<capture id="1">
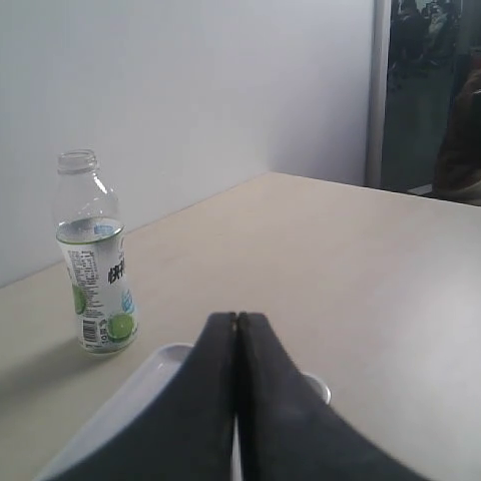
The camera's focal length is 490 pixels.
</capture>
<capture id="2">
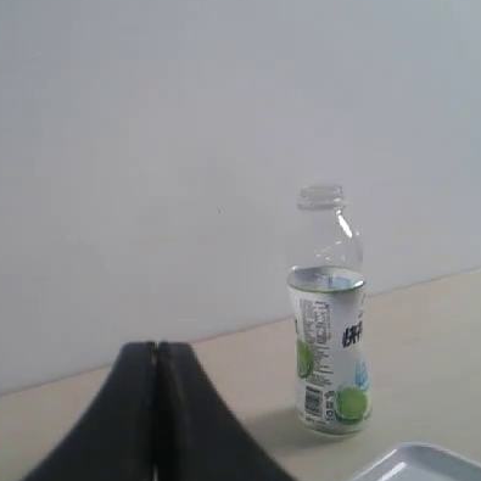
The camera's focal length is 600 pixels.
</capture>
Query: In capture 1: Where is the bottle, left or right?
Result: left
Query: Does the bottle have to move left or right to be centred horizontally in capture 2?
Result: left
